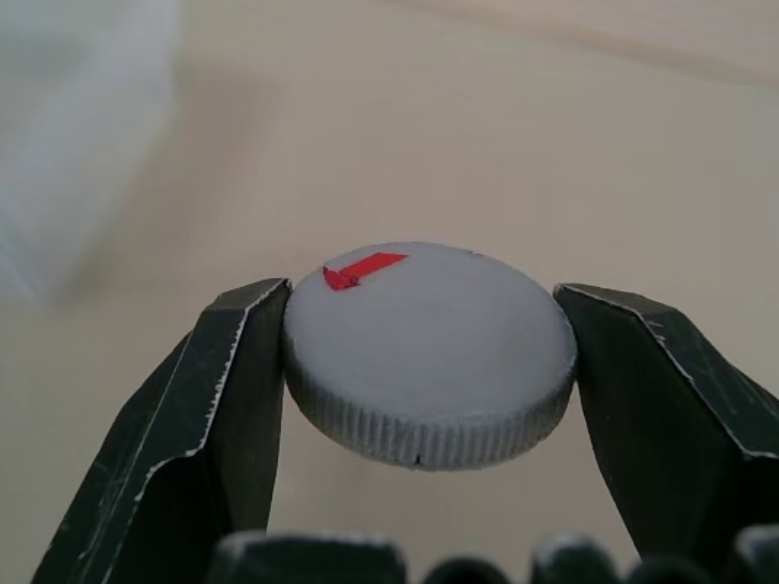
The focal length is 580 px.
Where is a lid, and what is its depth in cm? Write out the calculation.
Pixel: (430, 350)
Endpoints: (285, 327), (571, 387)
Apparent span = sqrt((571 - 285)^2 + (387 - 327)^2) = 292 px
Physical span: about 4.4 cm
Depth = focal length * physical span / apparent span = 580 * 4.4 / 292 = 8.7 cm
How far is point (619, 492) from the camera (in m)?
0.08
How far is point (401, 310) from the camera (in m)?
0.09
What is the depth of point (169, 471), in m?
0.06
